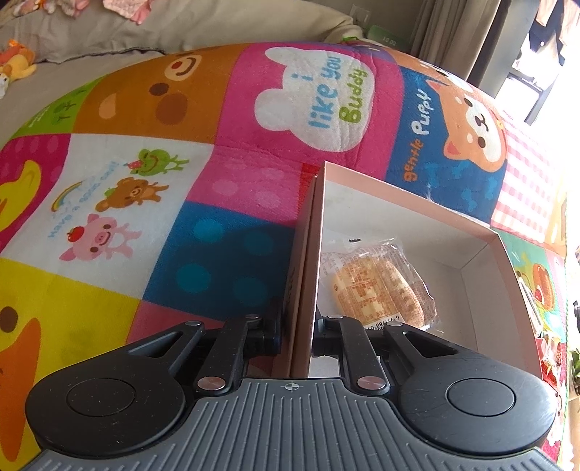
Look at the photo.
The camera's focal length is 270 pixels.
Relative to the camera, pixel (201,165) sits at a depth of 10.2 inches.
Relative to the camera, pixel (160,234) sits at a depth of 7.6 inches.
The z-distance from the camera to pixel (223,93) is 10.2 inches.
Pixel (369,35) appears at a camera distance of 26.5 inches.
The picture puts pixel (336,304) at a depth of 6.8 inches.
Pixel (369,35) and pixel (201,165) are 31.5 inches apart.
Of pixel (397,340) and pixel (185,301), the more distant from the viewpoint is pixel (185,301).
